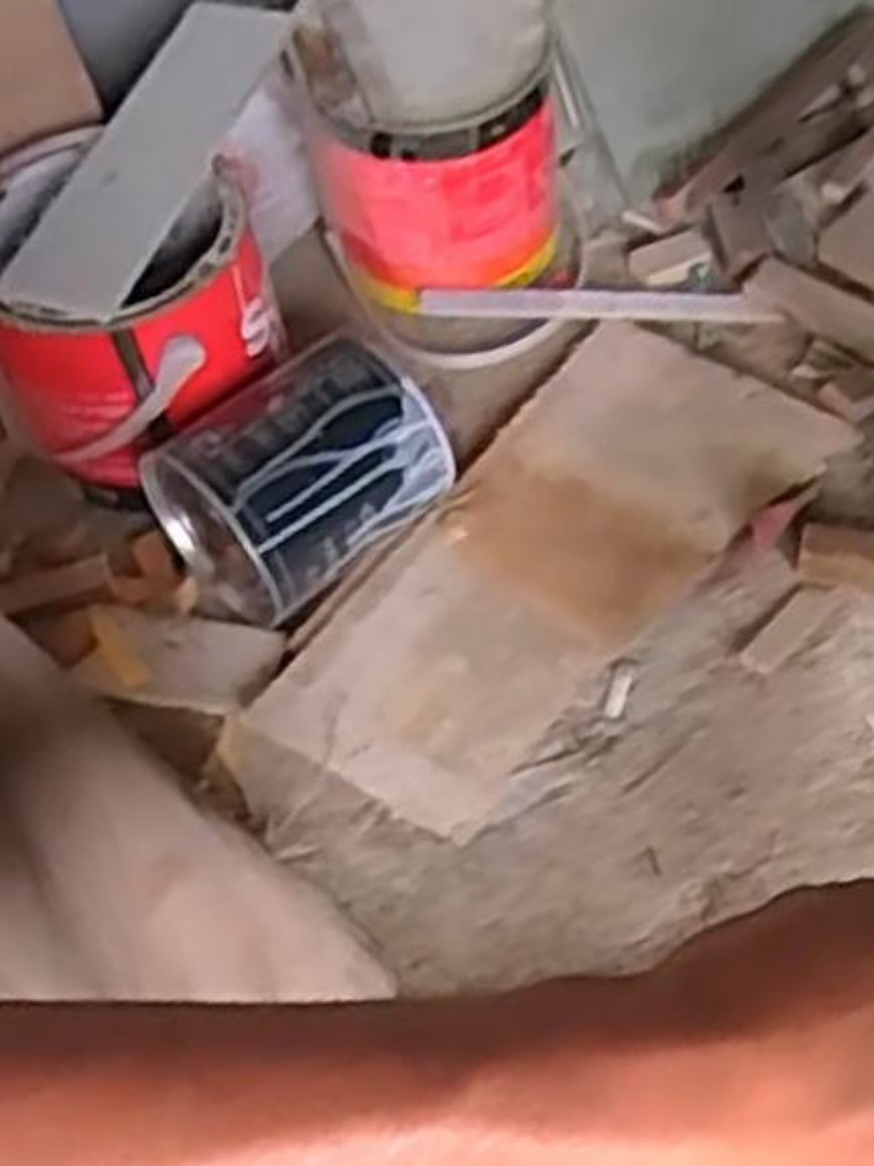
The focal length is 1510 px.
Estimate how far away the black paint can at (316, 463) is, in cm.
80.5
